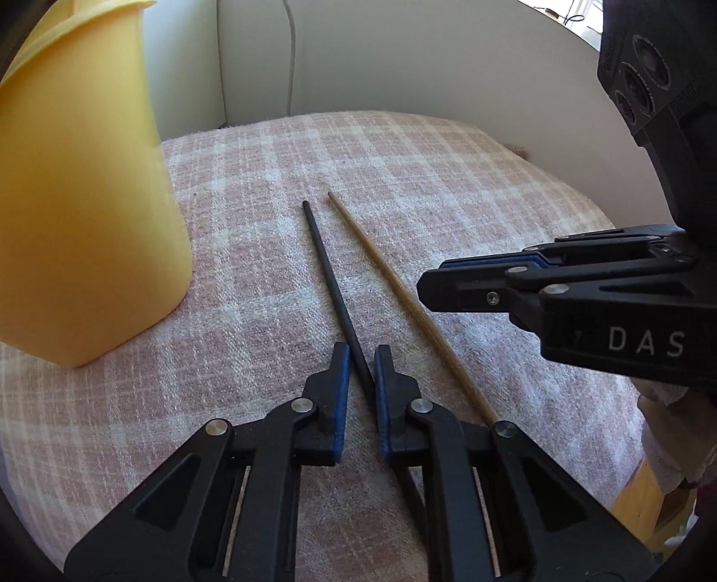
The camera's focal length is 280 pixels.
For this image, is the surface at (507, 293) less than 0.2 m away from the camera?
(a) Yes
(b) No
a
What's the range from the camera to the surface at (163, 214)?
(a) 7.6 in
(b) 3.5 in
b
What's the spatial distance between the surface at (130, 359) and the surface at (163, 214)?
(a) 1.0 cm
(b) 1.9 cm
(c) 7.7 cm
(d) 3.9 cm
c
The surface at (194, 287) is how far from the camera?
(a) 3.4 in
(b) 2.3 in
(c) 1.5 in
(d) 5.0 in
d
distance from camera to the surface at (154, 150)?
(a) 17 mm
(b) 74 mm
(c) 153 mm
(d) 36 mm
b
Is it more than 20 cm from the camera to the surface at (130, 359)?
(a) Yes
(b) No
b
